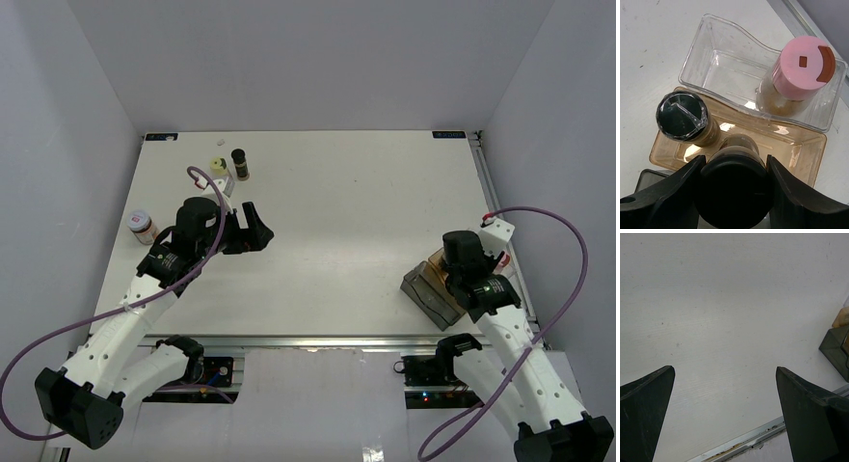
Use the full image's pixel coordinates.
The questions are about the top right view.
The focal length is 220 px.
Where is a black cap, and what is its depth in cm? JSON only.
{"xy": [731, 193], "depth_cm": 11.5}
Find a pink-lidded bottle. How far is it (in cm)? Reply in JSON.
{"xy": [804, 65], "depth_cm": 17.6}
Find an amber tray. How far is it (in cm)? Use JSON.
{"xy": [801, 151], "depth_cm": 27.5}
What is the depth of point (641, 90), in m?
0.28
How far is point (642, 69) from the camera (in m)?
0.28
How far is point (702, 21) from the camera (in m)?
0.22
